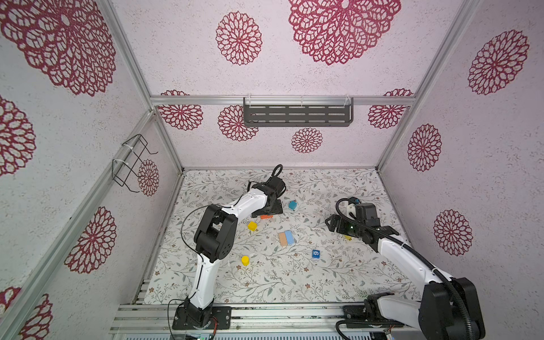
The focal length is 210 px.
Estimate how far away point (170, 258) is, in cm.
89.9
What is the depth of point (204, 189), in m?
1.151
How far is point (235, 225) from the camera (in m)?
0.559
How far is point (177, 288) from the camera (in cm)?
82.6
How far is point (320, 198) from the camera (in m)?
1.107
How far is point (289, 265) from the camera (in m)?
0.883
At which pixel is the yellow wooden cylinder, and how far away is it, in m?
(245, 260), 0.868 m
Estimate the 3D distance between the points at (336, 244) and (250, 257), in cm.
38.5
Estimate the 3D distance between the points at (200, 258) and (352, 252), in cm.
65.2
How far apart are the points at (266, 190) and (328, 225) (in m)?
0.299
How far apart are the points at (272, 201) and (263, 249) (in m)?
0.278
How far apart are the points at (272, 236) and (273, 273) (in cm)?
16.3
